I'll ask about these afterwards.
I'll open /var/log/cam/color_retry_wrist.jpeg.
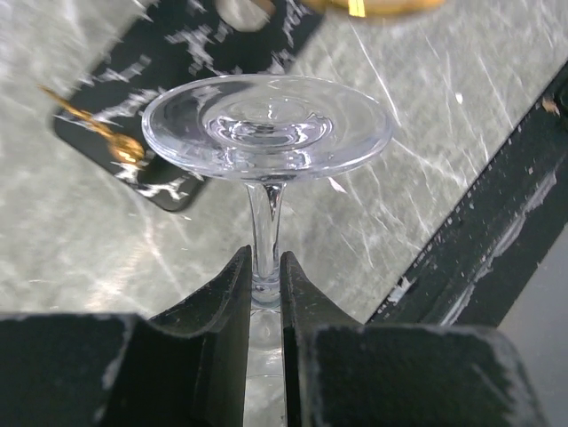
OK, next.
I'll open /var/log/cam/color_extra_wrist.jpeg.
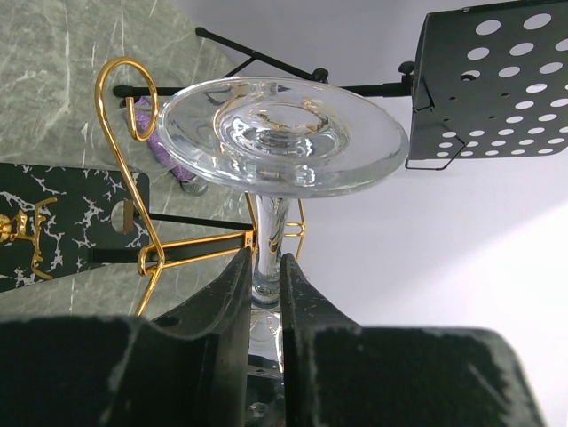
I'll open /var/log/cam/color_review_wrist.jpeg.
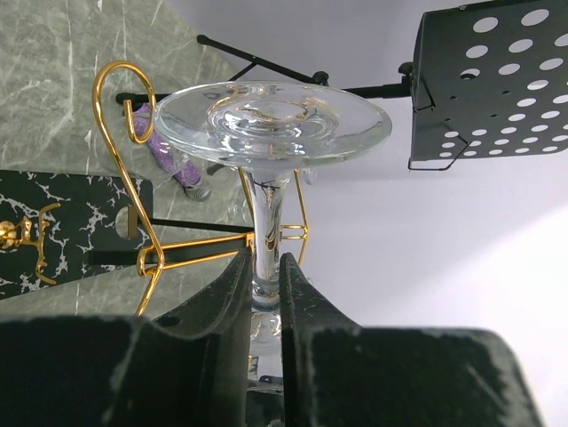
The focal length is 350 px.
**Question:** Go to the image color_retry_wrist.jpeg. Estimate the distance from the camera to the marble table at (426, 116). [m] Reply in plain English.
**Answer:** From where the picture was taken, the marble table at (426, 116) is about 0.381 metres away.

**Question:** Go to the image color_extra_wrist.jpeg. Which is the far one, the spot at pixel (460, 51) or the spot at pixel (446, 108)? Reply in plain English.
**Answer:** Of the pair the spot at pixel (460, 51) and the spot at pixel (446, 108), the one farther out is the spot at pixel (446, 108).

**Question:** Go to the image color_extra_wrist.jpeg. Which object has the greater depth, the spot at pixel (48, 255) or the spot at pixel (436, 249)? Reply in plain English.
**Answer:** Of the spot at pixel (48, 255) and the spot at pixel (436, 249), the more distant from the viewpoint is the spot at pixel (436, 249).

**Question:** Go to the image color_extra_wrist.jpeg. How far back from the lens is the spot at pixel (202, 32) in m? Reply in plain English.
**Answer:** The distance from the camera to the spot at pixel (202, 32) is 0.720 metres.

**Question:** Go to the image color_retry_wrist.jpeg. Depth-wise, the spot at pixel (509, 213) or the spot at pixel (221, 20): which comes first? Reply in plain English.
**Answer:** Looking at the spot at pixel (509, 213) and the spot at pixel (221, 20), the camera sits closer to the spot at pixel (221, 20).

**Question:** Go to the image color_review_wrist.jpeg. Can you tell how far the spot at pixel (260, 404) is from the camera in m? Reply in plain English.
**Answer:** The distance from the camera to the spot at pixel (260, 404) is 0.270 metres.

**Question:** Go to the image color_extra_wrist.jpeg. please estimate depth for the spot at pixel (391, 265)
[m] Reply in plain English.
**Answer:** In camera coordinates, the spot at pixel (391, 265) has a depth of 0.966 metres.

